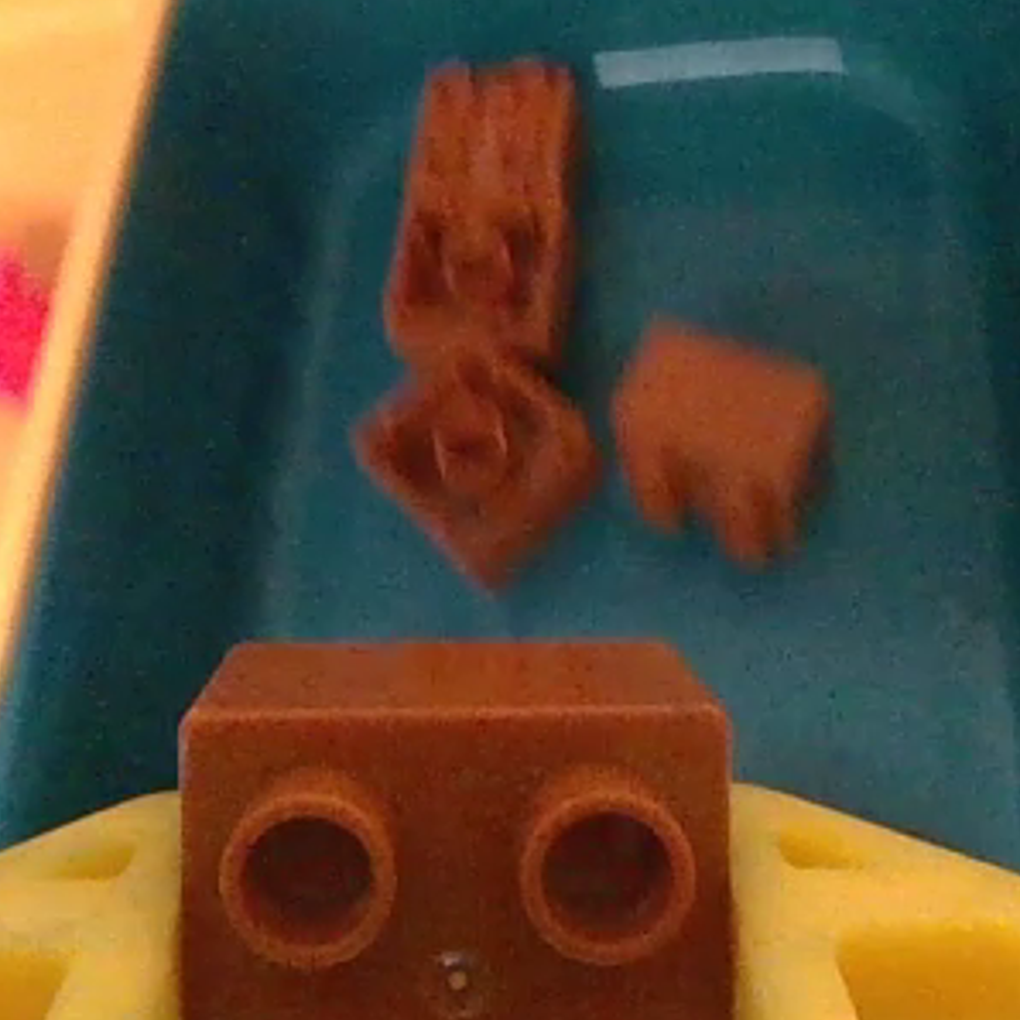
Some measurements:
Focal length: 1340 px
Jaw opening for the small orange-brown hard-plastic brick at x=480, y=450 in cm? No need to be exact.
4
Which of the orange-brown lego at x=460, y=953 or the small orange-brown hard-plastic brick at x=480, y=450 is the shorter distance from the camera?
orange-brown lego
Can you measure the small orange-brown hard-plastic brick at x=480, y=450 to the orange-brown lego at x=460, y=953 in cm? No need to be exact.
17
